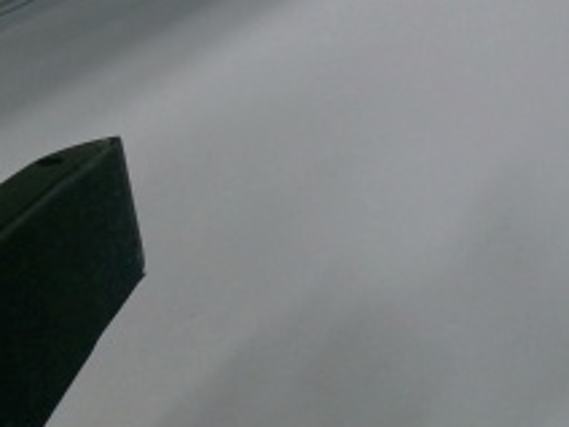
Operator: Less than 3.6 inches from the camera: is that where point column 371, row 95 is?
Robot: No.
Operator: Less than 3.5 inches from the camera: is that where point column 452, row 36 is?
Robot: No.
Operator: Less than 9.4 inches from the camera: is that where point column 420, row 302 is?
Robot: Yes.
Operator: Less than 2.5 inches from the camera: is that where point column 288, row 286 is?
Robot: No.
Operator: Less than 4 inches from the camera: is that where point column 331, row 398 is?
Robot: No.
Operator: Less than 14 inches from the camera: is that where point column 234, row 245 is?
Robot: Yes.
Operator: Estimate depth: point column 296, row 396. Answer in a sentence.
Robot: As far as I can tell, point column 296, row 396 is 5.3 inches from the camera.
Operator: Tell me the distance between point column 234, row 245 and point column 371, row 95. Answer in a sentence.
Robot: The 3D distance between point column 234, row 245 and point column 371, row 95 comes to 2.5 inches.
